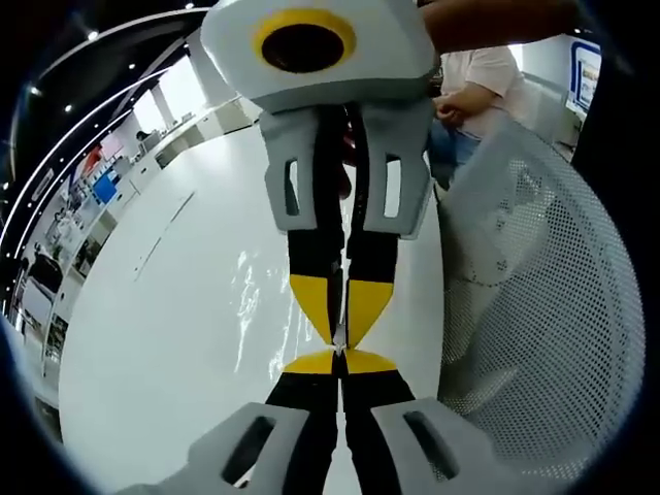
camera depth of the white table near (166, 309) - 27.2 cm
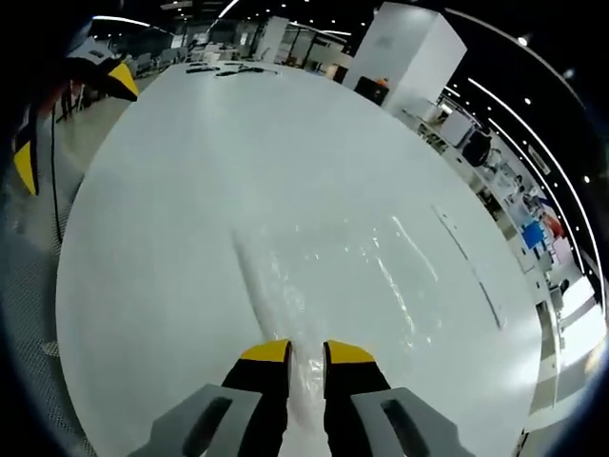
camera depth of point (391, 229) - 25.5 cm
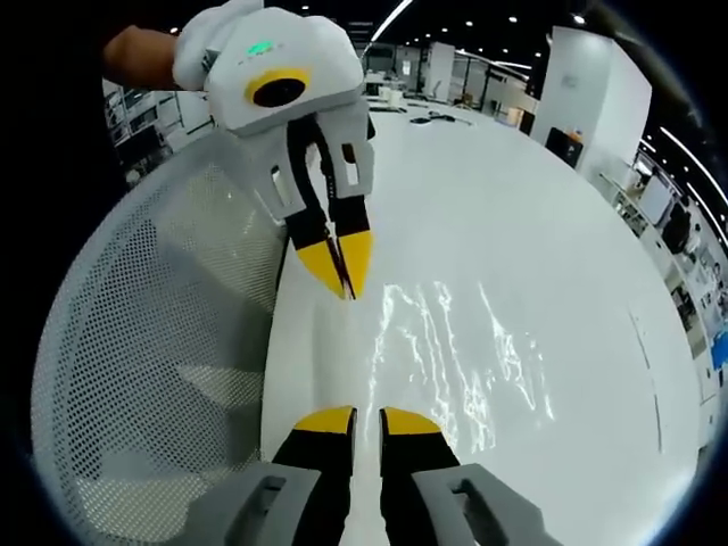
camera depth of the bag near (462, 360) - 19.9 cm
